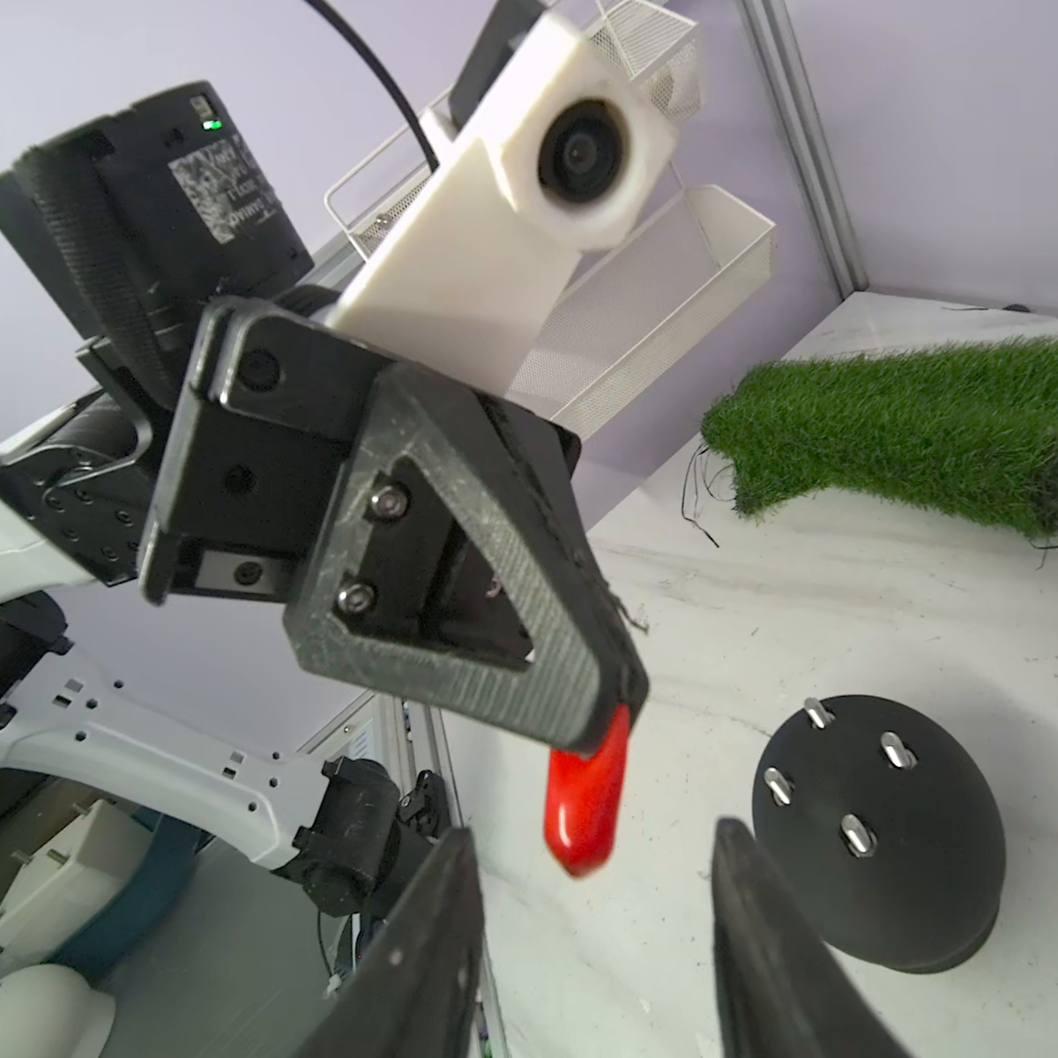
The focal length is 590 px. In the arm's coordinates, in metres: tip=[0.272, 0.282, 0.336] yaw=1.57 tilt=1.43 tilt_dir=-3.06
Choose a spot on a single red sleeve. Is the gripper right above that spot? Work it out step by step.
Single red sleeve: at (586, 806)
Going straight down, the gripper lands at: (591, 854)
Offset right in the picture ≈ 0.005 m
Offset up in the picture ≈ 0.001 m
Picture right, in the arm's axes = (cos(yaw), sin(yaw)) = (cos(1.57), sin(1.57)) = (0.001, 1.000)
Picture up, in the arm's axes = (-sin(yaw), cos(yaw)) = (-1.000, 0.001)
Move = offset right · picture right + offset up · picture up = 0.005 · (0.001, 1.000) + 0.001 · (-1.000, 0.001) = (-0.001, 0.005) m
Goal = tip + move = (0.272, 0.282) + (-0.001, 0.005) = (0.271, 0.287) m
Length of the move = √((-0.001)² + 0.005²) = 0.005 m
Lined up (within 0.02 m)? 0.005 < 0.02, so yes
